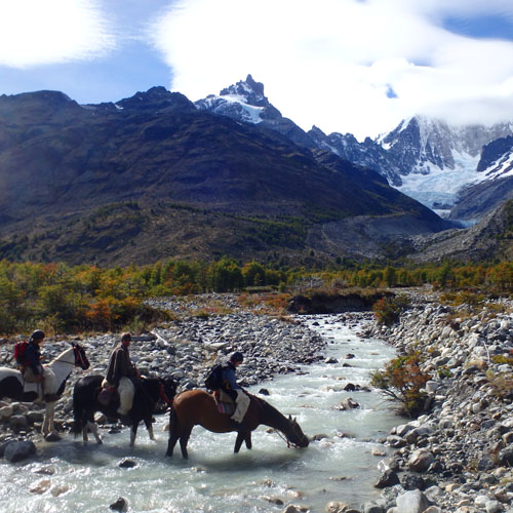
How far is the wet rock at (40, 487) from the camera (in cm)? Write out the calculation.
Endpoints: (31, 493), (50, 480)
True size ~ 40.6 cm
Apparent size = sqrt((50 - 31)**2 + (493 - 480)**2) = 23 px
Focal length ~ 490 px
Depth = focal length * true size / apparent size = 490 * 40.6 / 23 = 865.0 cm
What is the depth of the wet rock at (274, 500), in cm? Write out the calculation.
Endpoints: (262, 497), (284, 503)
True size ~ 38.1 cm
Apparent size = sqrt((284 - 262)**2 + (503 - 497)**2) = 23 px
Depth = focal length * true size / apparent size = 490 * 38.1 / 23 = 811.7 cm
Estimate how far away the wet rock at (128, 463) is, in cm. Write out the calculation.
Endpoints: (118, 463), (136, 464)
True size ~ 36.7 cm
Apparent size = sqrt((136 - 118)**2 + (464 - 463)**2) = 18 px
Depth = focal length * true size / apparent size = 490 * 36.7 / 18 = 999.1 cm
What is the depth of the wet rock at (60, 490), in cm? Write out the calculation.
Endpoints: (50, 494), (67, 486)
True size ~ 32.7 cm
Apparent size = sqrt((67 - 50)**2 + (494 - 486)**2) = 19 px
Depth = focal length * true size / apparent size = 490 * 32.7 / 19 = 843.3 cm
